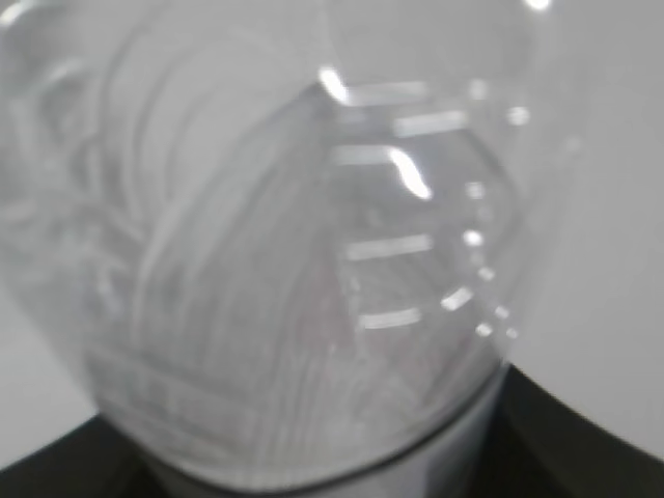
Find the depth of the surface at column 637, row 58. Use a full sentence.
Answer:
Measured from the camera, the surface at column 637, row 58 is 32.6 cm away.
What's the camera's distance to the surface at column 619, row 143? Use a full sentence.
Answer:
The range from the camera to the surface at column 619, row 143 is 29.9 cm.
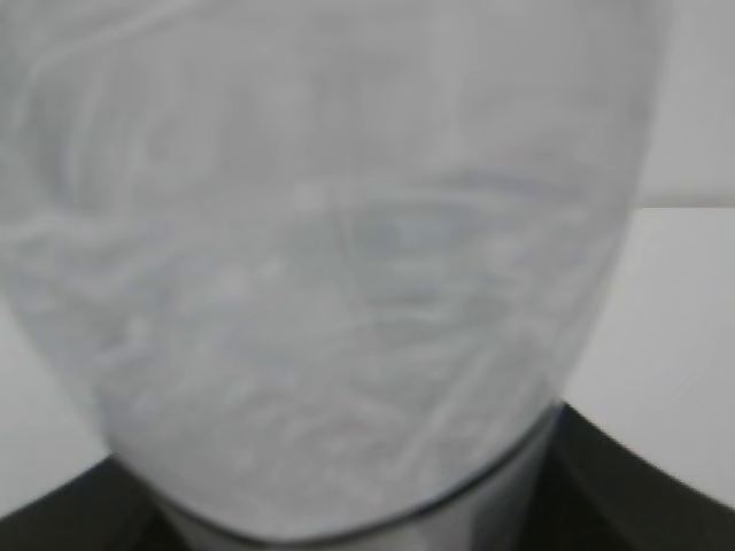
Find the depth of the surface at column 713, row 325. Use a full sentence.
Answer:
Measured from the camera, the surface at column 713, row 325 is 29.2 cm away.
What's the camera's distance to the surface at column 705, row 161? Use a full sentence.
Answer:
The range from the camera to the surface at column 705, row 161 is 34.7 cm.
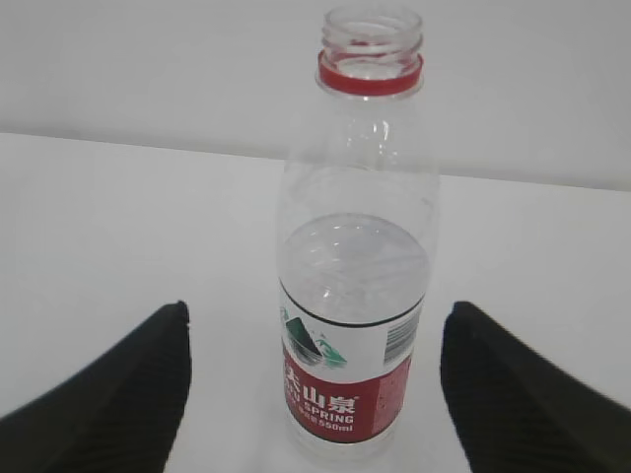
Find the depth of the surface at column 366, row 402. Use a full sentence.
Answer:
Measured from the camera, the surface at column 366, row 402 is 21.4 cm away.
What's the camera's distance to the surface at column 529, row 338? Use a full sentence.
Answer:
The range from the camera to the surface at column 529, row 338 is 32.8 cm.
